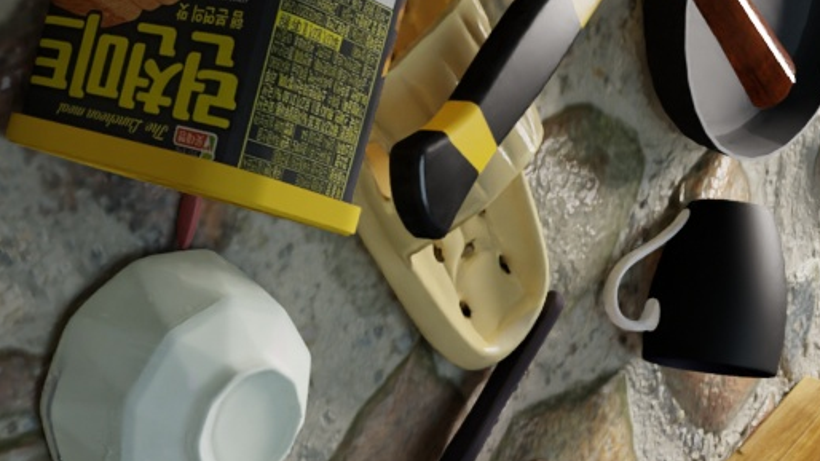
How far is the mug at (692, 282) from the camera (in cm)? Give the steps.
Edges: (600, 292), (787, 292)
Actual span: about 11.3 cm
Span in the image = 787 - 600 = 187 px
Focal length: about 1460 px
Distance from the camera = focal length * actual span / span in the image = 1460 * 11.3 / 187 = 88.2 cm
